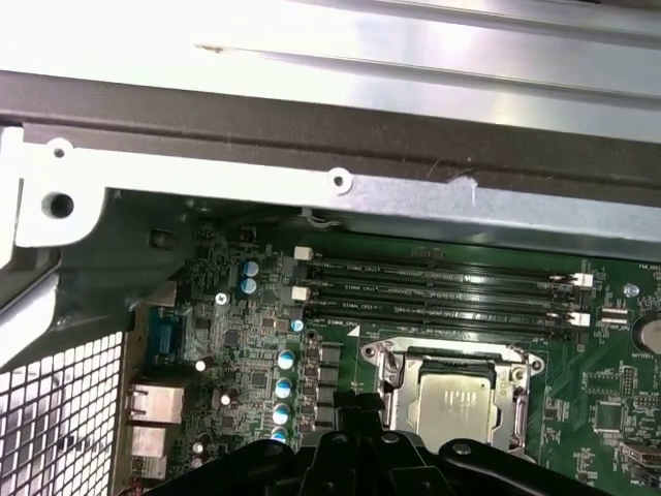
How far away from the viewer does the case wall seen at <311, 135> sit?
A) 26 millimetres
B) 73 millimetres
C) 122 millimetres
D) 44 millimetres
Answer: B) 73 millimetres
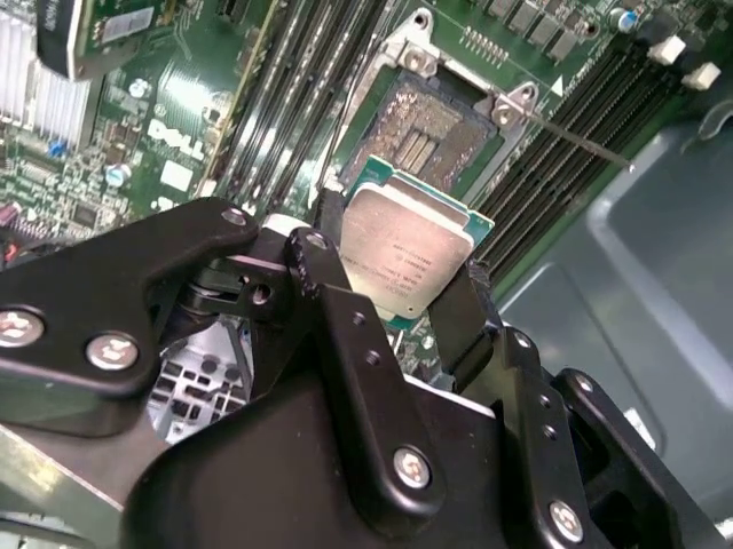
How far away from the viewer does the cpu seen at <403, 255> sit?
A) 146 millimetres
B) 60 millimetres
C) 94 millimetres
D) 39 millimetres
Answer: A) 146 millimetres
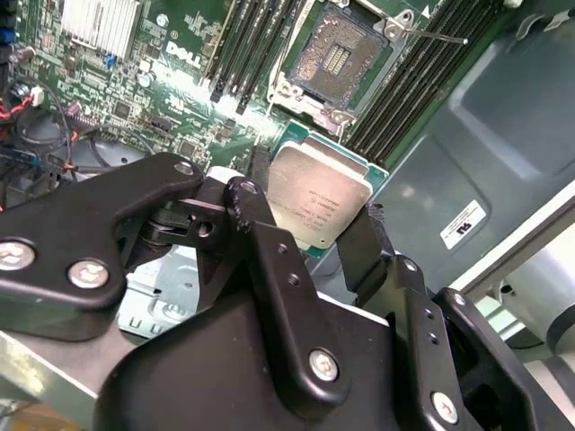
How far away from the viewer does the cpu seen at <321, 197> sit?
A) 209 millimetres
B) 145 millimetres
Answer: B) 145 millimetres
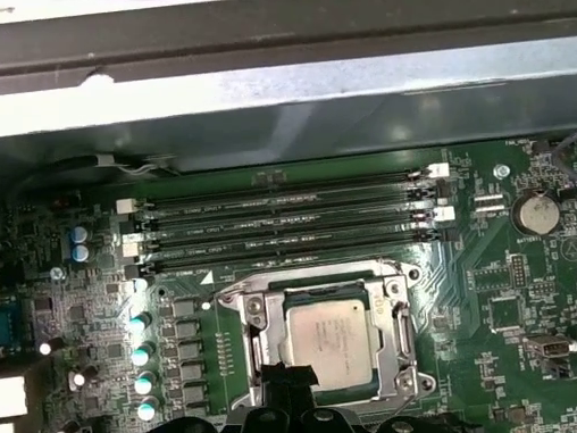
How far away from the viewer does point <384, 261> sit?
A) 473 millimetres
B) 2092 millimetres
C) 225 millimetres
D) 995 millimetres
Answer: C) 225 millimetres
